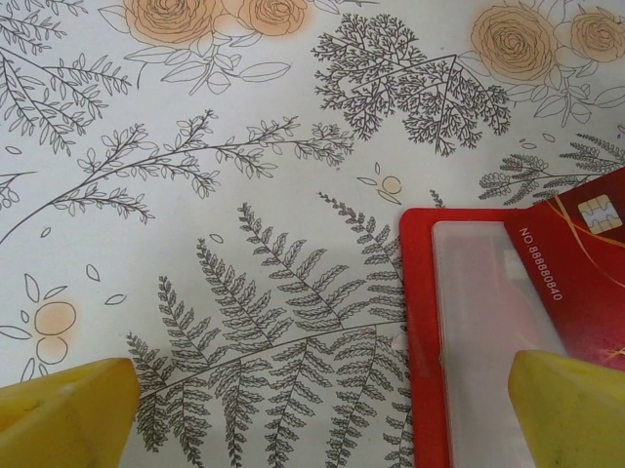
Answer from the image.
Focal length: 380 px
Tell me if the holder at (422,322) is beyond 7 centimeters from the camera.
yes
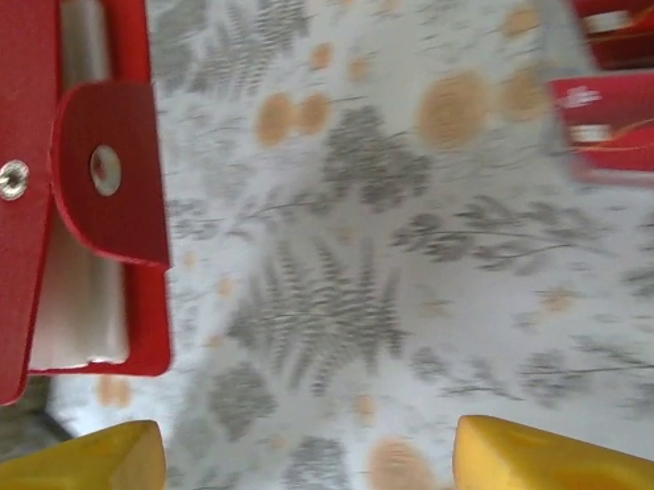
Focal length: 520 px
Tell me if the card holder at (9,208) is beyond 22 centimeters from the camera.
no
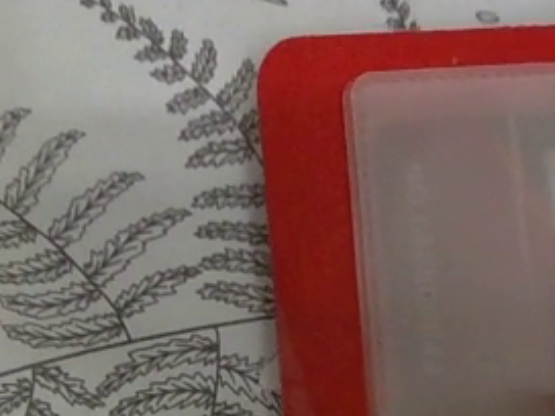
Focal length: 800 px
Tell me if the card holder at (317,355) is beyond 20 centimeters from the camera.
no
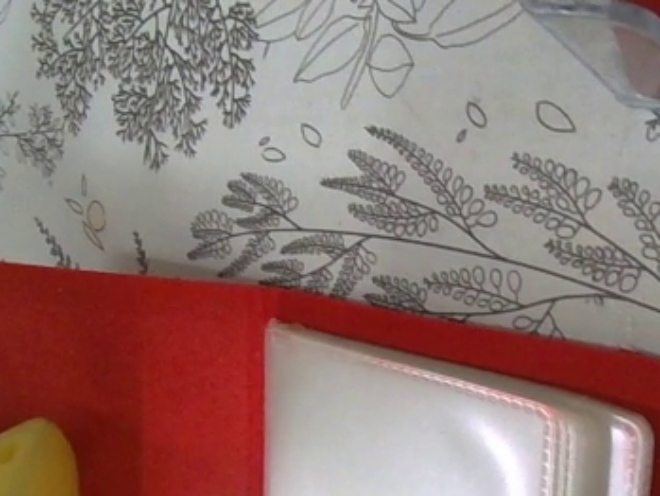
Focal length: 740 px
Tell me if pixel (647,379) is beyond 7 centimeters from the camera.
yes
